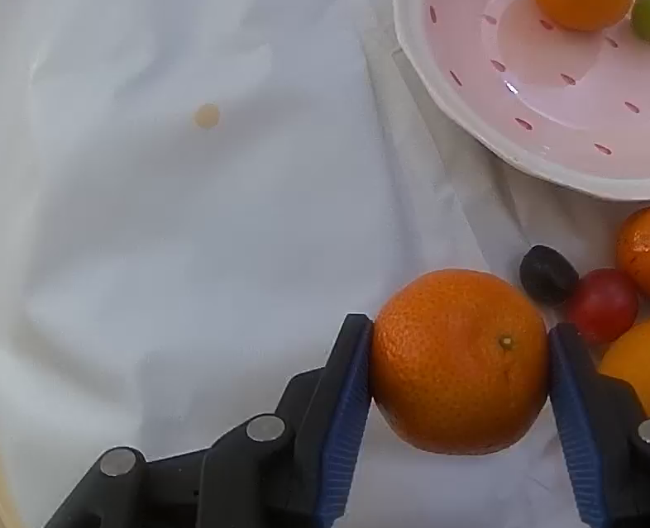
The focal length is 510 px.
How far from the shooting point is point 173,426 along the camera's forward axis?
0.176 m

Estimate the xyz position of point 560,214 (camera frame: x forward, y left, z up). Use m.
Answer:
(0.198, -0.099, 0.020)

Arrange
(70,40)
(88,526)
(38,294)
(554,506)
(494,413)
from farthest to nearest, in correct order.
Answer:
(70,40)
(38,294)
(554,506)
(494,413)
(88,526)

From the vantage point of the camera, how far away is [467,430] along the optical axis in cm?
10.0

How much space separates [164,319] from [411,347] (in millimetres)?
116

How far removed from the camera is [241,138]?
20.0 cm

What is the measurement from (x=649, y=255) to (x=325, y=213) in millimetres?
128

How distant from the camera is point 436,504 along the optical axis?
169 mm

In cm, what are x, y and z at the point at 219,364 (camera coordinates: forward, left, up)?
(18.2, 4.0, -3.7)

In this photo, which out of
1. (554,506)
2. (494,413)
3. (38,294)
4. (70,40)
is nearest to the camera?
(494,413)

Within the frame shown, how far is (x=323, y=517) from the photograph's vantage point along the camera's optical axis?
7.3 centimetres

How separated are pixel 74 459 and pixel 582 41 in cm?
31.2

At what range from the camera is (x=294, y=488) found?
0.075 metres

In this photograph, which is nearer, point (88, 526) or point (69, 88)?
point (88, 526)

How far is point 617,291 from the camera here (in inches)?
6.81

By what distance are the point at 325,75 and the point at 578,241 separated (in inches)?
5.12

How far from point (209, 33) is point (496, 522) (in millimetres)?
236

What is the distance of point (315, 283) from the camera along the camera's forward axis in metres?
0.189

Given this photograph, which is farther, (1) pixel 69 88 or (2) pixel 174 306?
(1) pixel 69 88

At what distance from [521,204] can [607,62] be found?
0.102 metres

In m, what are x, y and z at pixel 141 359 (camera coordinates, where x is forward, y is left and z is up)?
(0.183, 0.071, -0.037)

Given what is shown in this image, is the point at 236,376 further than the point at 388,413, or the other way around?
the point at 236,376

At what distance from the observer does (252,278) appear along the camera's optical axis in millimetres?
191
